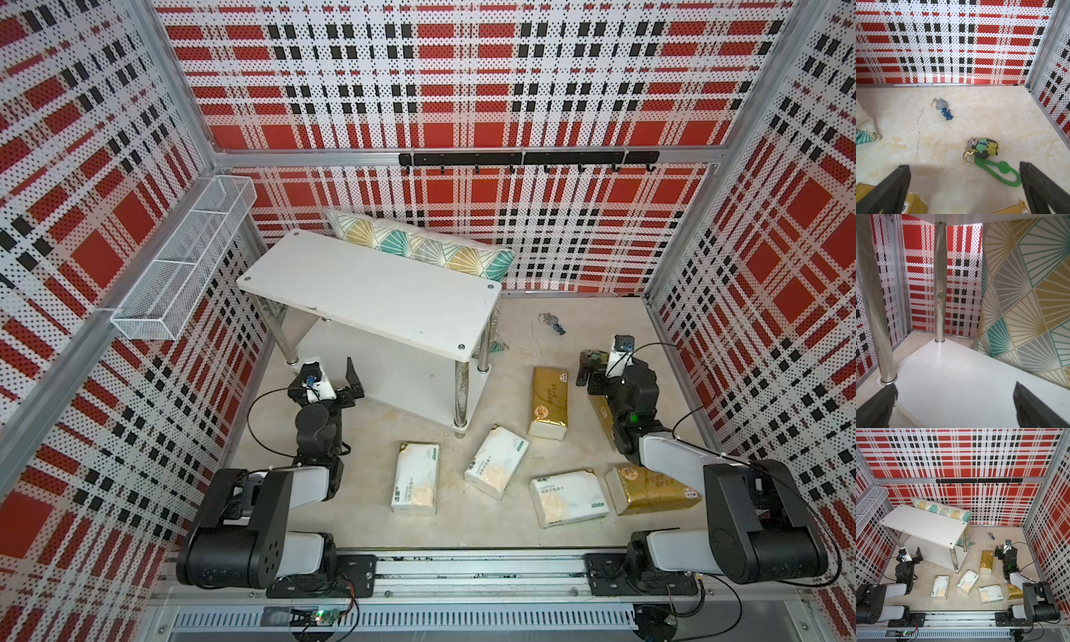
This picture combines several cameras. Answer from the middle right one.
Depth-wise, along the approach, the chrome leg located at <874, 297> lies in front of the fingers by 10 centimetres.
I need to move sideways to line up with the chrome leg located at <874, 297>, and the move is 11 centimetres to the left.
